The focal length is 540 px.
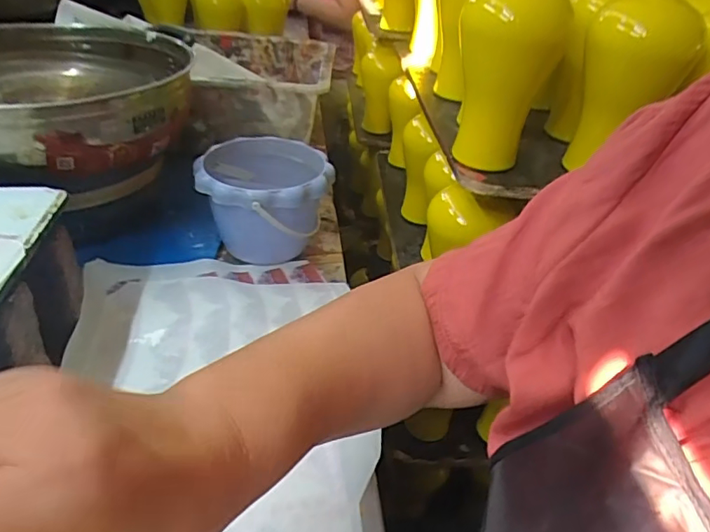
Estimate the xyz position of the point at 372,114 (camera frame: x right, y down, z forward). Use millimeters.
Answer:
(45, -393, 1393)

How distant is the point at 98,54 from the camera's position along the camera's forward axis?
30.15 inches

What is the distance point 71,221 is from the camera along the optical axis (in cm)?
61.9

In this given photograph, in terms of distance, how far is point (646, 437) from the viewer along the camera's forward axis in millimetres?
207

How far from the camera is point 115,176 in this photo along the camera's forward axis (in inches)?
24.46

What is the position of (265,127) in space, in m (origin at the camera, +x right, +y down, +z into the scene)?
(-0.160, -0.246, 0.957)

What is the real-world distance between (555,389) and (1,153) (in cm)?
54.4

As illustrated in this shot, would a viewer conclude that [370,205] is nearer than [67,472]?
No

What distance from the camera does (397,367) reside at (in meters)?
0.305

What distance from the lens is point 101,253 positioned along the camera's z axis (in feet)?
2.087

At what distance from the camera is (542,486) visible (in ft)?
0.824

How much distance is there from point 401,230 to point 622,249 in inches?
27.58

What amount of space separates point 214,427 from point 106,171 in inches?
19.03

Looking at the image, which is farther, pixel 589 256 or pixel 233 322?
pixel 233 322

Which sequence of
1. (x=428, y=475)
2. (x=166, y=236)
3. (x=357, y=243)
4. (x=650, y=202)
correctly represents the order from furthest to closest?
(x=357, y=243)
(x=428, y=475)
(x=166, y=236)
(x=650, y=202)

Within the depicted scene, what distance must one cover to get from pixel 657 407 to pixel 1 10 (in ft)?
4.419

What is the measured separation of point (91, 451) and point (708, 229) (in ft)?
0.753

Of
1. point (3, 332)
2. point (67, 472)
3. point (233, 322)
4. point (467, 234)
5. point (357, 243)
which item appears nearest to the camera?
point (67, 472)

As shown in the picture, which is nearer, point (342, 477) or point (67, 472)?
point (67, 472)

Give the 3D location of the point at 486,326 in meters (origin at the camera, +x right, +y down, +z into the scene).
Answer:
(0.075, 0.035, 0.309)

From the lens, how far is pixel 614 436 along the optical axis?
22.5 centimetres

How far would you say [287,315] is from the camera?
602 mm

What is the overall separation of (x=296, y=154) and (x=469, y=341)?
18.83 inches
